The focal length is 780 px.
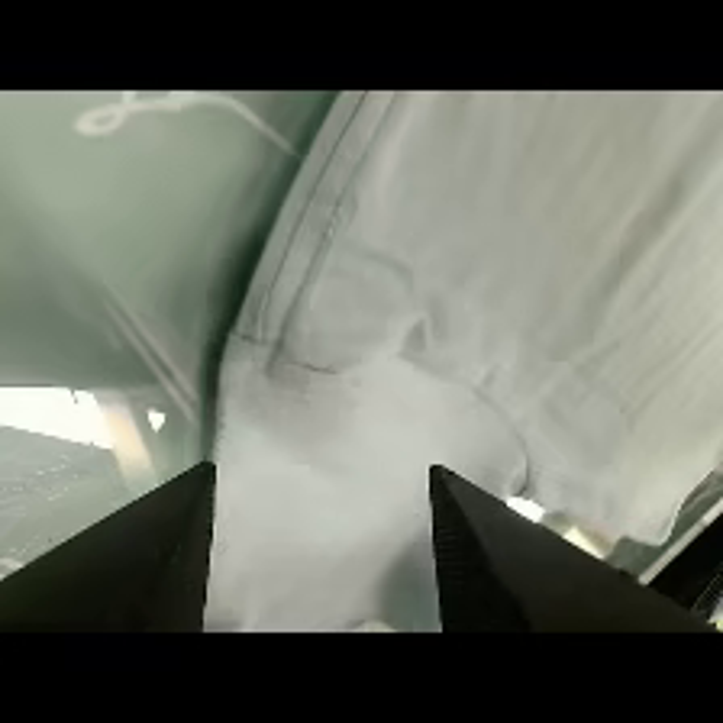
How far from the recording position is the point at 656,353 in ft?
1.16

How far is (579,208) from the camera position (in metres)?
0.23

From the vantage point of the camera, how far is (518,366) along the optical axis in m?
0.28

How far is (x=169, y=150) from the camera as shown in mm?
134

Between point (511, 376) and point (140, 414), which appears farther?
point (511, 376)

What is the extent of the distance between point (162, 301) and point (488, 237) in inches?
3.88

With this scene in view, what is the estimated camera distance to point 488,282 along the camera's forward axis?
0.749 feet

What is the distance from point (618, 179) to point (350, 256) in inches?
4.05

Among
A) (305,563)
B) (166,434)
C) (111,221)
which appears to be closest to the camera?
(111,221)

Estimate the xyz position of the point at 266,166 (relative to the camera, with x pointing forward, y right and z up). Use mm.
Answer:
(149, -14, 40)

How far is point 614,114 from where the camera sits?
0.696ft

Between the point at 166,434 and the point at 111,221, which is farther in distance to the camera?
the point at 166,434

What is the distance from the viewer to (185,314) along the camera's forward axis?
161 mm

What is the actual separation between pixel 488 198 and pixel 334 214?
0.05m

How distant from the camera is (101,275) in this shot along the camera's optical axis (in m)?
0.14

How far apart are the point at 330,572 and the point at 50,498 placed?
0.472 ft

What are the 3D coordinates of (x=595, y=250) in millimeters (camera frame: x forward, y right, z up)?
(256, 85, 41)

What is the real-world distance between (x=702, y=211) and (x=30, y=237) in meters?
0.25

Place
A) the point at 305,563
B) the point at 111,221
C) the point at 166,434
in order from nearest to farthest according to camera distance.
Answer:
the point at 111,221
the point at 166,434
the point at 305,563

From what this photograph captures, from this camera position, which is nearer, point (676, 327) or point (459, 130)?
point (459, 130)

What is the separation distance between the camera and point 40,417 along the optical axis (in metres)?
0.15

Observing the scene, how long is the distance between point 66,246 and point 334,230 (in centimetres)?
6.1

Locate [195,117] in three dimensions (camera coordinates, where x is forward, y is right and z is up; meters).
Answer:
(0.133, -0.024, 0.044)
